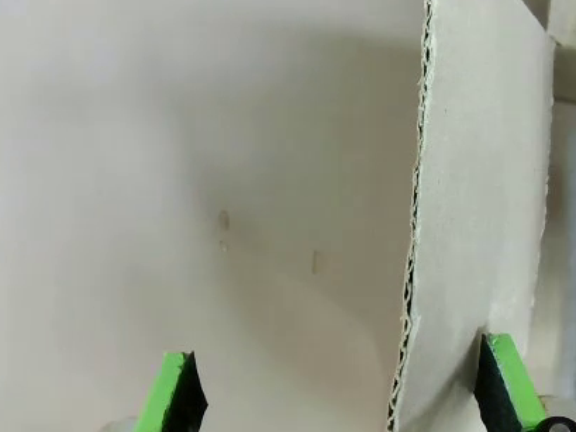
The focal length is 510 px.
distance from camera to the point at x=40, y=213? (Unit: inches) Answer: 10.7 in.
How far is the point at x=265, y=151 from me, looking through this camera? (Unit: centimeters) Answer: 28.1 cm.
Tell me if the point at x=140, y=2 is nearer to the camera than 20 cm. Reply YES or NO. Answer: NO.
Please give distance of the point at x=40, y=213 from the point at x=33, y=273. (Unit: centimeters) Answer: 3.6 cm.
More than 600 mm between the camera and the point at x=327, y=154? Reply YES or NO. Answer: NO.
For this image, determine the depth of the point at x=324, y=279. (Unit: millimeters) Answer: 290 mm.
